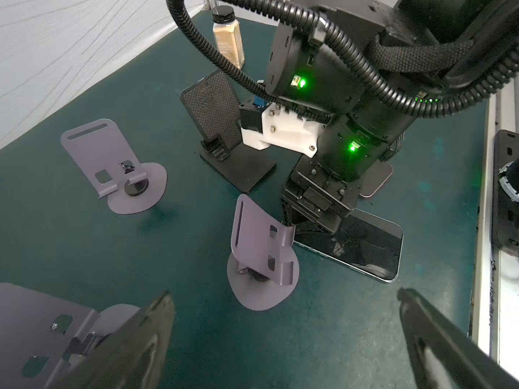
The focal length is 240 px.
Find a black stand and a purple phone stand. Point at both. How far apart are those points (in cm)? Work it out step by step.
Black stand: pixel (242, 164), depth ~ 37.5 cm
Purple phone stand: pixel (264, 264), depth ~ 22.7 cm
Difference in the image plane ~ 9.9 cm
Depth difference = 37.5 - 22.7 = 14.8 cm
Total distance = sqrt(difference in the image plane**2 + depth difference**2) = sqrt(9.9**2 + 14.8**2) = 17.8 cm
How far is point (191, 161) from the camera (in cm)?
39.0
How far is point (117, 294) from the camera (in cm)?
28.5
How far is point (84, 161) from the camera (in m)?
0.29
